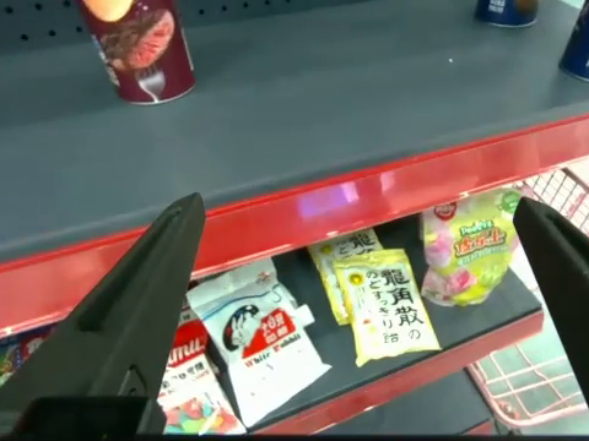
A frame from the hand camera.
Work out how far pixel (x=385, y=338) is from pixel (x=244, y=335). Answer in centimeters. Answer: 21.0cm
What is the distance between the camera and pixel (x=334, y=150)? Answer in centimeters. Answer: 27.9cm
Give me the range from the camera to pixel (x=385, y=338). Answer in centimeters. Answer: 59.7cm
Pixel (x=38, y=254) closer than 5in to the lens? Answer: no
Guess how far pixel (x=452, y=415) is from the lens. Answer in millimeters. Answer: 901mm
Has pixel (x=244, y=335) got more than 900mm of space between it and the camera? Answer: no
